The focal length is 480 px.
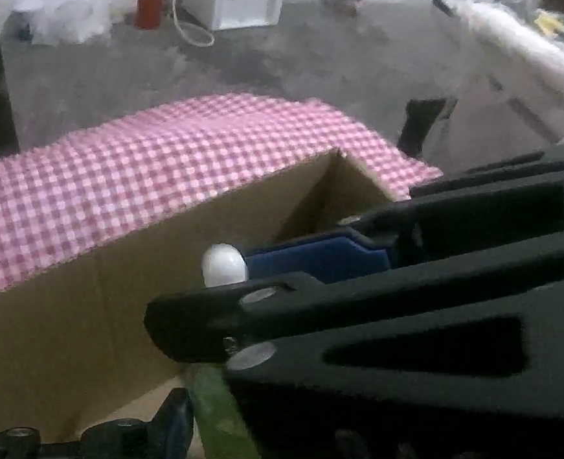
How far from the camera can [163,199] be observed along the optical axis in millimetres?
284

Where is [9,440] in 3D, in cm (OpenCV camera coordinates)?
(-5.7, 4.3, 8.3)

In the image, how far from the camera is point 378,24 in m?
1.777

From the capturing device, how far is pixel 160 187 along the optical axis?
28.6 cm

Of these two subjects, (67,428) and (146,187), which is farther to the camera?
(146,187)

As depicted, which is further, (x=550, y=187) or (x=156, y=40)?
(x=156, y=40)

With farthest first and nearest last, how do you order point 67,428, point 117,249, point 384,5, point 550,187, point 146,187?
point 384,5
point 146,187
point 67,428
point 117,249
point 550,187

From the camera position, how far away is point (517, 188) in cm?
9.8

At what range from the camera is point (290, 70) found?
1377 millimetres

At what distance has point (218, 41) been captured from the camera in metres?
1.423

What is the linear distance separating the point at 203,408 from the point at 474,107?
586 millimetres

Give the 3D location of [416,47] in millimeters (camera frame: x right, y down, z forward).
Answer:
(512, -699, 1715)

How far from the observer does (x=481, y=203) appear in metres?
0.104

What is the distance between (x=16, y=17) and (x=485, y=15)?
1.313 m

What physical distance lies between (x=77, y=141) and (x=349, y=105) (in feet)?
3.606

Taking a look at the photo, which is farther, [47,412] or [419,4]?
[419,4]

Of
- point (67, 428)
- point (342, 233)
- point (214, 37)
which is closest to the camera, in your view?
point (342, 233)

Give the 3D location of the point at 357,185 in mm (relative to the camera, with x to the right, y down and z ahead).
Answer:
(29, -17, 186)

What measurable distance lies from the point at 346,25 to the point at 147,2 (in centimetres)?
72.7

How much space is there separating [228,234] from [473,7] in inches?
20.83

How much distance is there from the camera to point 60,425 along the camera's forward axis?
0.560ft

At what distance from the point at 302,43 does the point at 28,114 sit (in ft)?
2.906

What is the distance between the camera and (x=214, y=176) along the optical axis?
0.304 m
